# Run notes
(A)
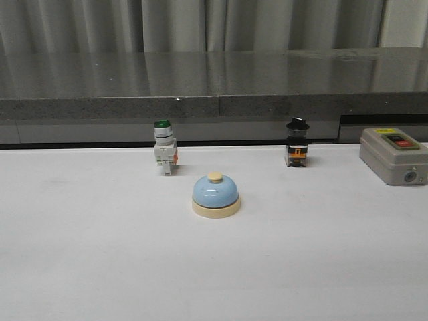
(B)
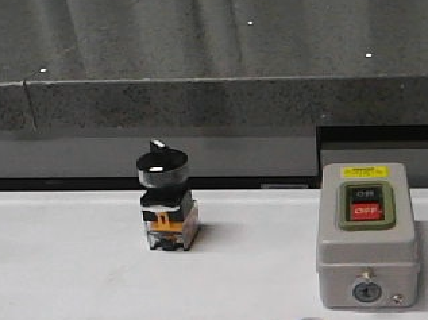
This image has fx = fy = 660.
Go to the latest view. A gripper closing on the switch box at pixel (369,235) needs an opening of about 6cm.
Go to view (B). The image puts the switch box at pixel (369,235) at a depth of 37cm.
